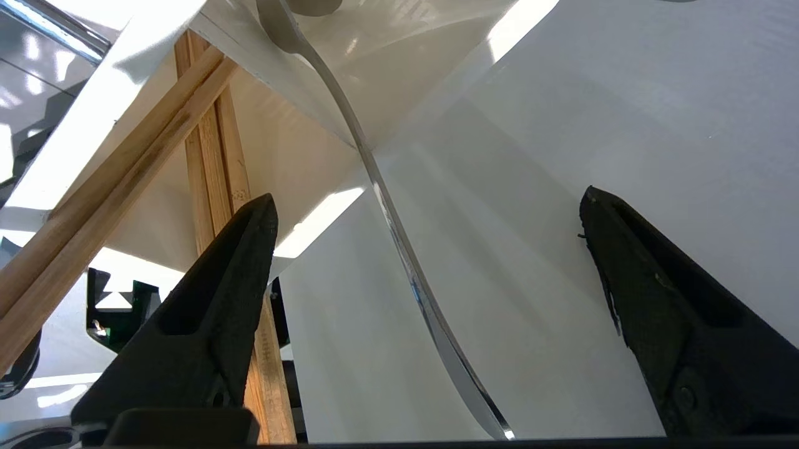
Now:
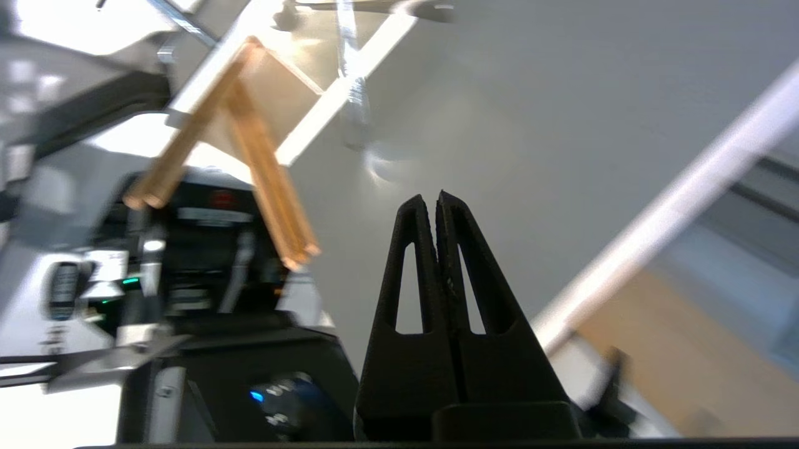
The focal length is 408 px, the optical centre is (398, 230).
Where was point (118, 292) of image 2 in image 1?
[132, 304]
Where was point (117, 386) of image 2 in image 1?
out of view
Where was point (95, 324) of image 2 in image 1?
[104, 340]
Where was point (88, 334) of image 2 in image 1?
[97, 351]
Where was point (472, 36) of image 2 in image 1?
[673, 30]
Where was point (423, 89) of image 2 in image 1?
[550, 136]
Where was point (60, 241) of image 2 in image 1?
hidden
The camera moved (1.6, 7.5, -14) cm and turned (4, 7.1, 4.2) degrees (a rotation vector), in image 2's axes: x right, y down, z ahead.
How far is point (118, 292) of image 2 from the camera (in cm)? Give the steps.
In image 1: (132, 304)
Lens distortion: small
Corrected for the turn = (132, 304) rotated by (-4, -7.1, -4.2) degrees = (56, 366)
Disparity in y = 366 - 292 = 74 px
Pixels from centre = 366 - 230 = 136 px
Depth = (focal length * move down - pixels from centre * move ahead) / disparity = (408 * 7.5 - 136 * (-14)) / 74 = (3060 - (-1904)) / 74 = 4964 / 74 = 67.1 cm
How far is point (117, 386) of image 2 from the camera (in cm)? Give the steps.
In image 1: out of view, so can't triangulate
Estimated depth ≈ 34.0 cm
